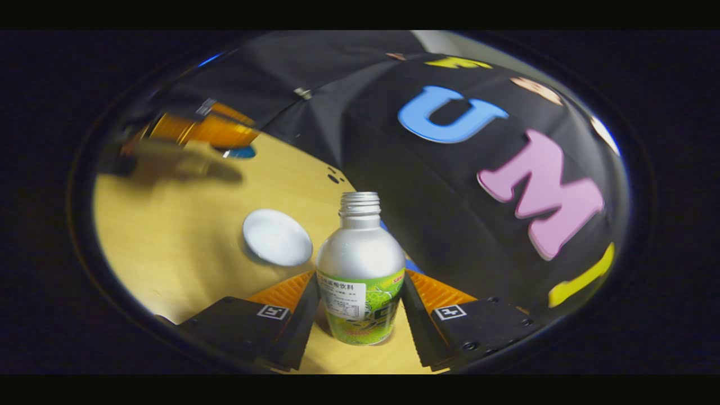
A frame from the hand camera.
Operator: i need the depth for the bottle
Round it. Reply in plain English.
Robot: The range from the camera to the bottle is 11 cm.
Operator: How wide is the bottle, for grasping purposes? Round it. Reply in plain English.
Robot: To fit around the bottle, the fingers should spread 6 cm.
